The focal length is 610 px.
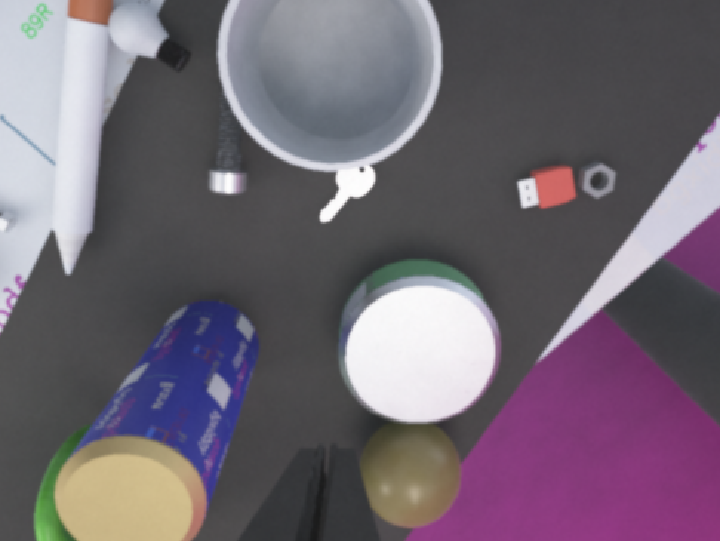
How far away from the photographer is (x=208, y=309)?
324mm

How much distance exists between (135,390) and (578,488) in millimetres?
568

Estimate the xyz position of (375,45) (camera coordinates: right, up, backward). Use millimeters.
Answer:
(8, 111, -293)

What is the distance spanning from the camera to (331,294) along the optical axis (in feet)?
1.115

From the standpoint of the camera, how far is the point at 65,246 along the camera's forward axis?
0.314 meters

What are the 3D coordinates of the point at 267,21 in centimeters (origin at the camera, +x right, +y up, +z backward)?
(-4.5, 12.0, -28.9)

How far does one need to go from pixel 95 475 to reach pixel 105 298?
142 mm

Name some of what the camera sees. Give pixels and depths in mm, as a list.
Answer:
- key (348, 187): 317 mm
- bolt (228, 153): 301 mm
- can (162, 437): 221 mm
- mug (329, 49): 293 mm
- bulb (145, 36): 276 mm
- marker (80, 119): 290 mm

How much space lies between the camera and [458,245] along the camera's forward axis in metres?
0.331

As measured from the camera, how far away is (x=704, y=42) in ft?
0.973

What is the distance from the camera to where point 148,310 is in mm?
342

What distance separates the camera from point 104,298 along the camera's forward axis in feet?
1.114

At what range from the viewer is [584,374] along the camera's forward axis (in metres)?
0.793
